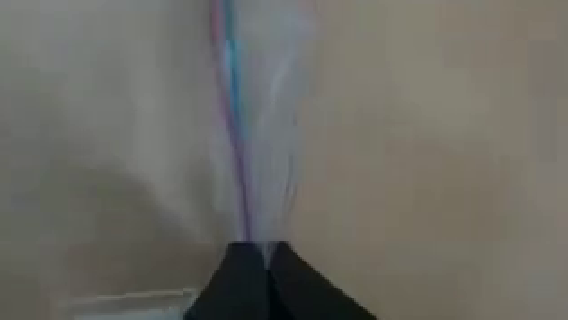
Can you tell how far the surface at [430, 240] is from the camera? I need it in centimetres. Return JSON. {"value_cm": 12.1}
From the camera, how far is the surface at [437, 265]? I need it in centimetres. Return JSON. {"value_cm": 12.0}
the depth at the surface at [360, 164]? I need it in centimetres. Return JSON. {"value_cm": 12.0}
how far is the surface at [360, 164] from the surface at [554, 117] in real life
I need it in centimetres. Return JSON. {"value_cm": 4.3}
